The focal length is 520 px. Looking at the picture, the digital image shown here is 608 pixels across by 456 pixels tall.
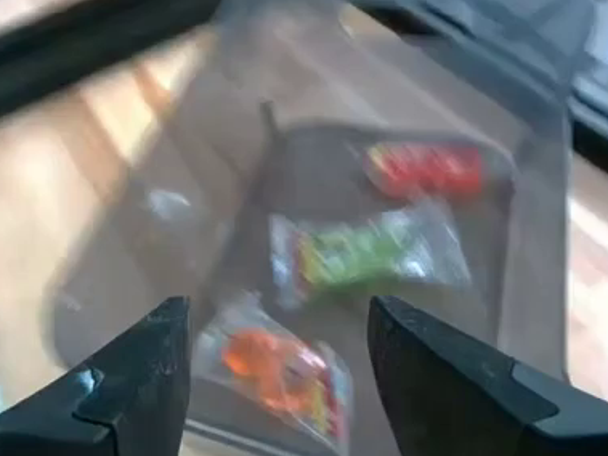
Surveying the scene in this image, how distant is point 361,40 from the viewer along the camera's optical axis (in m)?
0.246

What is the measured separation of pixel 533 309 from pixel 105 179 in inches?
8.35

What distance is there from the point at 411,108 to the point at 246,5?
0.094m

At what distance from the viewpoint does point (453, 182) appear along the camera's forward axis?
24.0cm

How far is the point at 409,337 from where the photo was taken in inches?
3.56

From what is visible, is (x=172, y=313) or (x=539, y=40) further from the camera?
(x=539, y=40)

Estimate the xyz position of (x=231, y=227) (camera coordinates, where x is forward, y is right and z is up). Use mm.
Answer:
(243, -34, 0)

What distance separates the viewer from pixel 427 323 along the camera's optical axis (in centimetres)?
9.4

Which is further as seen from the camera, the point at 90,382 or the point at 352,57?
the point at 352,57

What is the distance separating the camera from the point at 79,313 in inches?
5.43

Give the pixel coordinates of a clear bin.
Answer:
[408,126]

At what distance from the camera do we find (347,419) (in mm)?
189

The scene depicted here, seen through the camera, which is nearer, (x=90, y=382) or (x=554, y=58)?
(x=90, y=382)

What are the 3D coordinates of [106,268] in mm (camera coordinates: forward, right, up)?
(152, -59, -12)

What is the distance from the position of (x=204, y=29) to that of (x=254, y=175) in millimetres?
144

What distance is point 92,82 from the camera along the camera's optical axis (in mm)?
322

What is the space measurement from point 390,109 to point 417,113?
1.3 centimetres

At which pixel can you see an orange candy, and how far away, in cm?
(279, 370), 19.8 cm

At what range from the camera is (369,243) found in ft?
0.733
